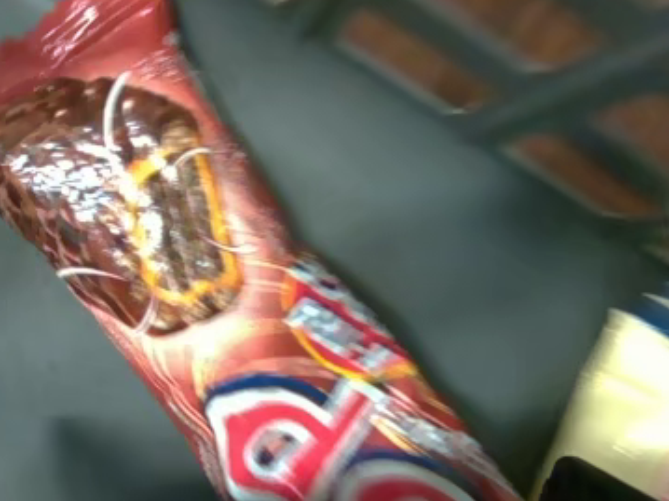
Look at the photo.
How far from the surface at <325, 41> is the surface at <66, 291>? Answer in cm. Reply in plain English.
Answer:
The distance of the surface at <66, 291> from the surface at <325, 41> is about 7.4 cm.
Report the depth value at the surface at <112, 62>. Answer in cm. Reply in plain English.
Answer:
The surface at <112, 62> appears at a camera distance of 11.5 cm.
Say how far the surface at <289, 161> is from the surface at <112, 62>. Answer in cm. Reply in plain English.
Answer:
The 3D distance between the surface at <289, 161> and the surface at <112, 62> comes to 4.0 cm.
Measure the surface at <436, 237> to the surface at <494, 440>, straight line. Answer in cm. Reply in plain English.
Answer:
The surface at <436, 237> and the surface at <494, 440> are 4.9 cm apart.
